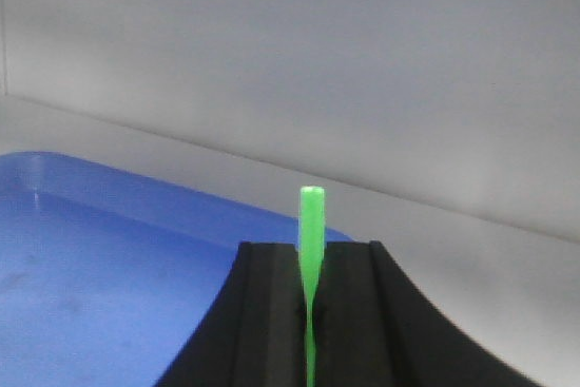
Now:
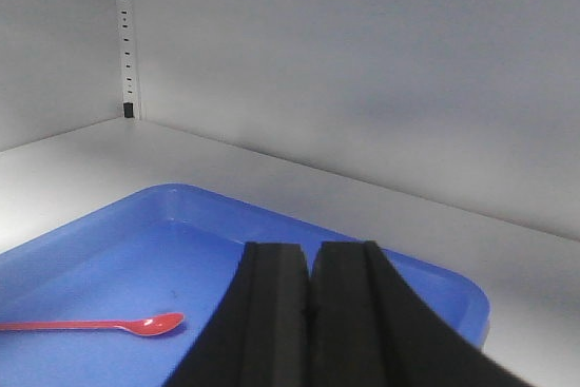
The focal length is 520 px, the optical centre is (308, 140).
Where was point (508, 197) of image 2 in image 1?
[389, 171]
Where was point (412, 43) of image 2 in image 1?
[301, 18]
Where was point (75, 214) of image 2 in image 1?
out of view
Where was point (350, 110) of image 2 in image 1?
[239, 85]
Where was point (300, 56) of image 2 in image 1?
[187, 28]
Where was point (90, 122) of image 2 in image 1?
out of view
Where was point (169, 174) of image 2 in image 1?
[35, 148]
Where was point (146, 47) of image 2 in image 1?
[14, 15]
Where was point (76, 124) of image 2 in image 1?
out of view
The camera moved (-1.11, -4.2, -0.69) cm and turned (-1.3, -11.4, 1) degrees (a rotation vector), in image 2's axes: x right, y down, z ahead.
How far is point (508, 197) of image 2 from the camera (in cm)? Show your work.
Match in image 1: (389, 171)
Lens distortion: small
Without the rotation = (389, 171) rotated by (1.3, 11.4, -1) degrees = (500, 158)
Shift in y = 158 - 197 = -39 px
Pixels from centre = 158 - 140 = 18 px
Depth = (focal length * move down - pixels from centre * move ahead) / shift = (520 * (-4.2) - 18 * (-0.69)) / (-39) = (-2184 - (-12.42)) / (-39) = -2171.58 / (-39) = 55.7 cm
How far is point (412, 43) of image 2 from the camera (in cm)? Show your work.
Match in image 1: (301, 18)
Lens distortion: small
Without the rotation = (301, 18) rotated by (1.3, 11.4, -1) degrees = (404, 2)
Shift in y = 2 - 43 = -41 px
Pixels from centre = 2 - 140 = -138 px
Depth = (focal length * move down - pixels from centre * move ahead) / shift = (520 * (-4.2) - (-138) * (-0.69)) / (-41) = (-2184 - 95.22) / (-41) = -2279.22 / (-41) = 55.6 cm
